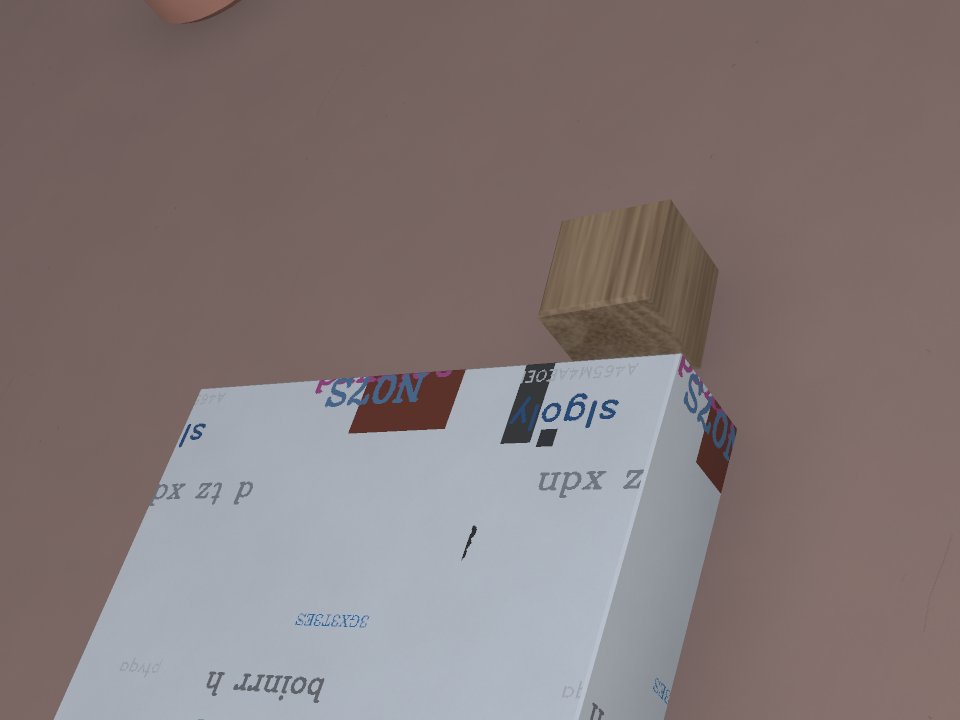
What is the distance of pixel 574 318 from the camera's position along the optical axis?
0.500 m

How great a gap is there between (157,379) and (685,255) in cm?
23.6

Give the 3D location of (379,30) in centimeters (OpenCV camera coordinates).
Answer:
(-4.2, -13.8, 71.6)

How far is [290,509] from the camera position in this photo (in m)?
0.505

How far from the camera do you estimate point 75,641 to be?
22.98 inches

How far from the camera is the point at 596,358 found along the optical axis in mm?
515

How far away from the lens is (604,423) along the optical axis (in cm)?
46.0

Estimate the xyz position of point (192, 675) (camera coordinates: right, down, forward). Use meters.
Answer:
(-0.082, 0.090, 0.485)

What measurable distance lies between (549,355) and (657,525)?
0.113 meters

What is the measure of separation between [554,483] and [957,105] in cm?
17.8

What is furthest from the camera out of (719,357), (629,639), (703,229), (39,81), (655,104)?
(39,81)

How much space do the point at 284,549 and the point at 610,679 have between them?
0.119 m

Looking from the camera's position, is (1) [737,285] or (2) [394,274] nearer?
(1) [737,285]

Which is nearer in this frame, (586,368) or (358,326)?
(586,368)

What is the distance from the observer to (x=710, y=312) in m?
0.518

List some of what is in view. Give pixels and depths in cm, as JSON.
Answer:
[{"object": "cube", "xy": [630, 286], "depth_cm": 48.9}]

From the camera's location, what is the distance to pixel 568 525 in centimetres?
44.5

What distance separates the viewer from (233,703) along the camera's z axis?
470 mm
